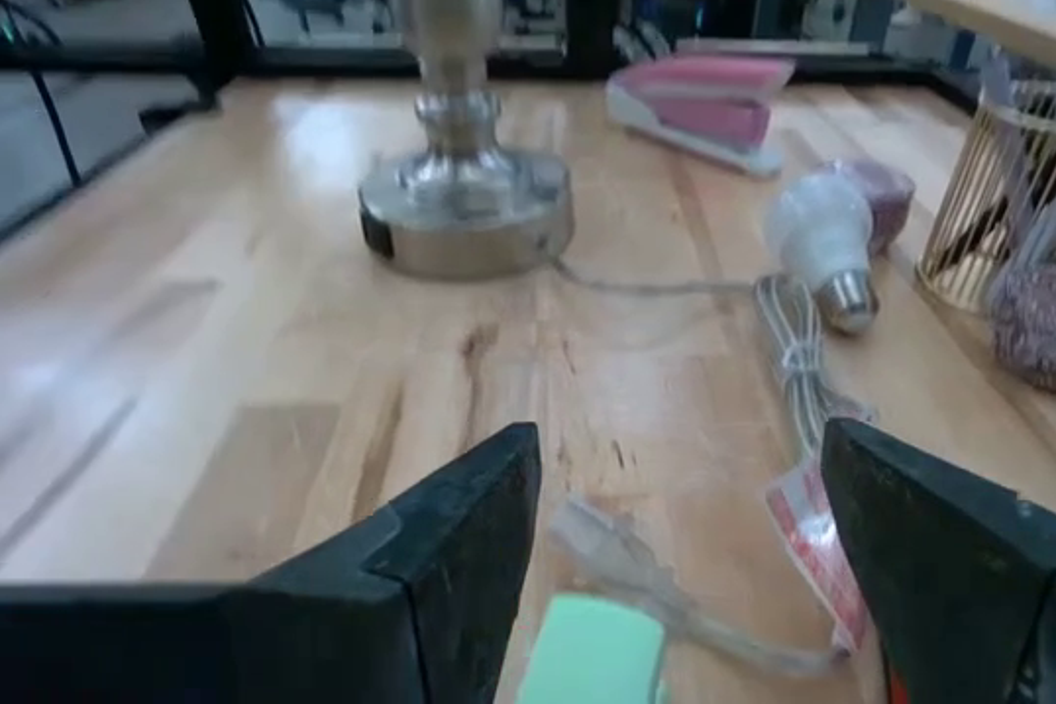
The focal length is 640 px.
Input: Confirm or deny: the bulb is wider than 6 cm. Answer yes or no.
Output: no
Input: What's the z-distance of the bulb from the camera?
Output: around 32.9 cm
